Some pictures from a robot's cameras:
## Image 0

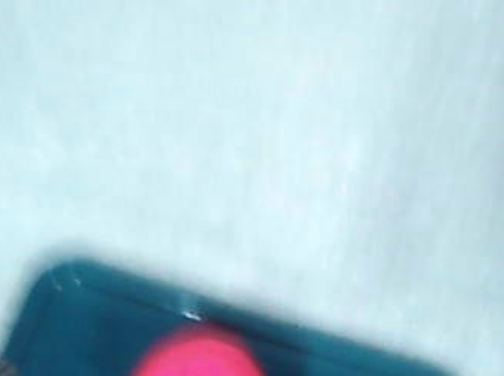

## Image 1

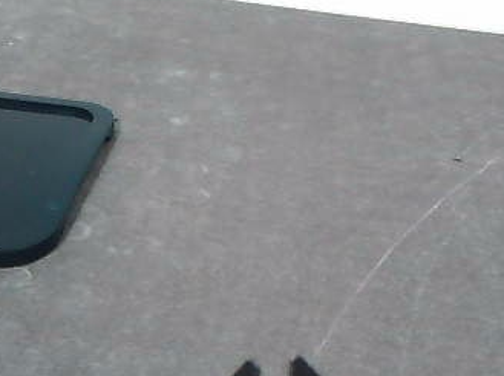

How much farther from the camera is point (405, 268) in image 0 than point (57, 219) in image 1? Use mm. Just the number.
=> 75
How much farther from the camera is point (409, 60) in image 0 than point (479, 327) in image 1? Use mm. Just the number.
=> 148
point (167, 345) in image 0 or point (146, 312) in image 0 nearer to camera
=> point (167, 345) in image 0
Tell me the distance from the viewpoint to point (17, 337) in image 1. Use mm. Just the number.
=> 281
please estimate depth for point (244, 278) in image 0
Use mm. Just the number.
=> 414
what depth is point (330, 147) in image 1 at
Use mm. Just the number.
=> 457
